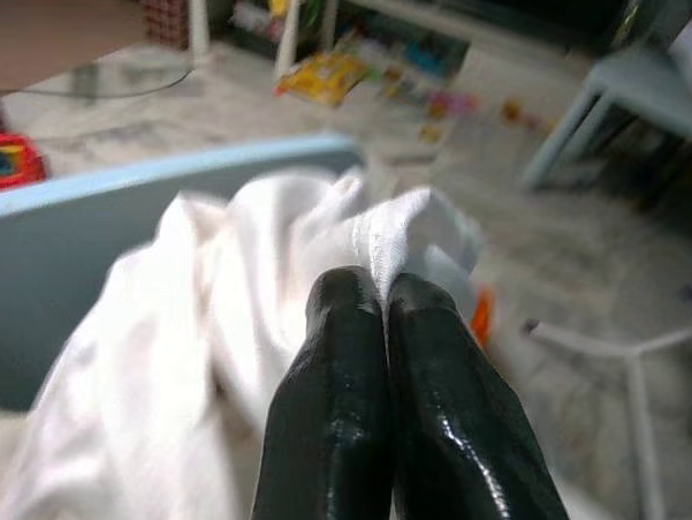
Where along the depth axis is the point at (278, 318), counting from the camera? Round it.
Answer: The depth is 0.12 metres.
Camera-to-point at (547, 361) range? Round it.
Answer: Somewhere near 1.04 metres.
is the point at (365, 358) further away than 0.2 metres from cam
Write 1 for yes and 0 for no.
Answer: 0
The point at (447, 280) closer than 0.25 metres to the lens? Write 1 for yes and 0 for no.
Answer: 1
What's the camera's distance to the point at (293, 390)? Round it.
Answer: About 0.06 metres.
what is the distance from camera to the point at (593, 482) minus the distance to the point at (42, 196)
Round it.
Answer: 0.57 metres farther.
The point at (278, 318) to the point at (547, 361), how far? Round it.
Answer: approx 1.05 metres
